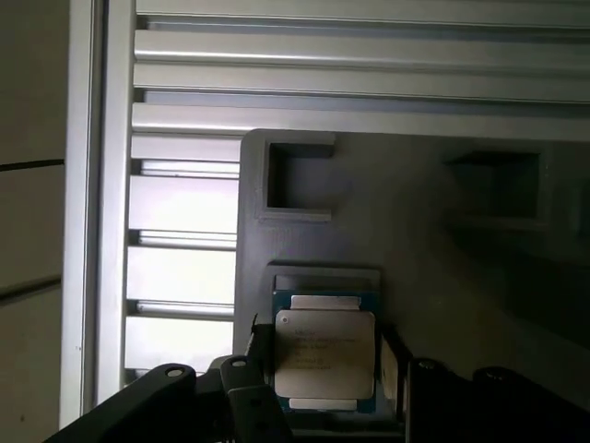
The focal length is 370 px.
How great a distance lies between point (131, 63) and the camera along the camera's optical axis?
0.656 ft

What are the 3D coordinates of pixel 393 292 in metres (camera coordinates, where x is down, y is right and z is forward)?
(0.035, 0.052, 0.194)

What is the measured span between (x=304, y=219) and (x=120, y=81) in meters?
0.134

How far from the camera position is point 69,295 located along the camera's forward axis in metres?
0.203

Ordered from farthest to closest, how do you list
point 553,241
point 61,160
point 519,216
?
point 61,160, point 553,241, point 519,216

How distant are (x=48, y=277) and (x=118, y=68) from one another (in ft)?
3.506

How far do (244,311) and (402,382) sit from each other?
0.098 meters

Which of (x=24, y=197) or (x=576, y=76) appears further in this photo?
(x=24, y=197)

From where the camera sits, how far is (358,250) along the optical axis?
0.193 metres

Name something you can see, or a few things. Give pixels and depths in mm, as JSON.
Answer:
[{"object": "grey tray", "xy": [415, 241], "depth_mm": 193}, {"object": "cpu", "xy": [324, 358], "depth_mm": 154}]

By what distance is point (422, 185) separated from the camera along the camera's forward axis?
19.2 centimetres

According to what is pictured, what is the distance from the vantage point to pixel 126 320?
0.671 ft

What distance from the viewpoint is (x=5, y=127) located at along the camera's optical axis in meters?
1.023

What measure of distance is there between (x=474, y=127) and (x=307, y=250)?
0.366 feet

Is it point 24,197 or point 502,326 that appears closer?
point 502,326

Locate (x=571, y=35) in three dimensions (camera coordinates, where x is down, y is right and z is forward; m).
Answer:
(-0.102, 0.148, 0.194)

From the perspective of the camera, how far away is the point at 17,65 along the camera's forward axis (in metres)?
1.019

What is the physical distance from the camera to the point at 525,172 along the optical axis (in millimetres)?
163
